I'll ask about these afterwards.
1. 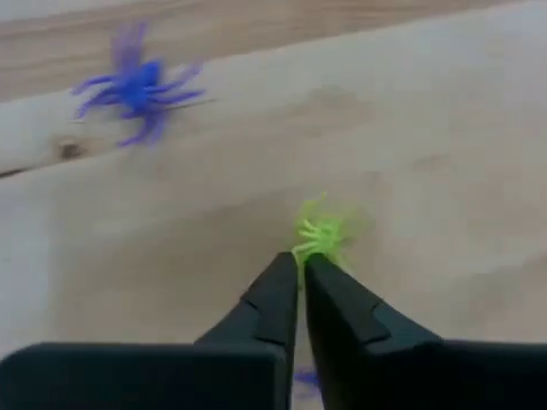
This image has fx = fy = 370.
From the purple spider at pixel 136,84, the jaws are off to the right as seen in the photo.
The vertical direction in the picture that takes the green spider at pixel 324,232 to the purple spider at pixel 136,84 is up.
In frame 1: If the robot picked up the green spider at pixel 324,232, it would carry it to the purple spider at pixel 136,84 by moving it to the left in the frame.
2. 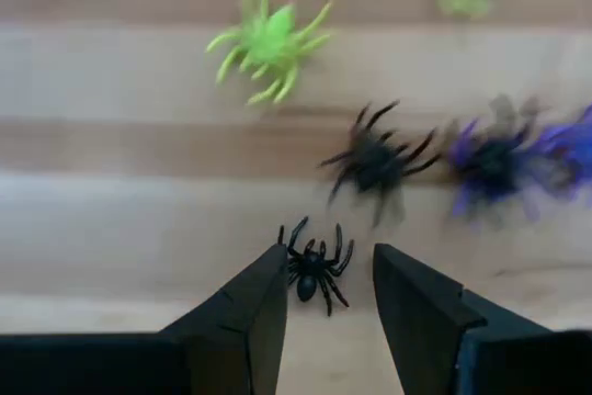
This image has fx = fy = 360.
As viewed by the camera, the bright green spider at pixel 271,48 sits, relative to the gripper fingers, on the left.
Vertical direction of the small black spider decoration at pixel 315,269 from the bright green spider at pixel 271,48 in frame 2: down
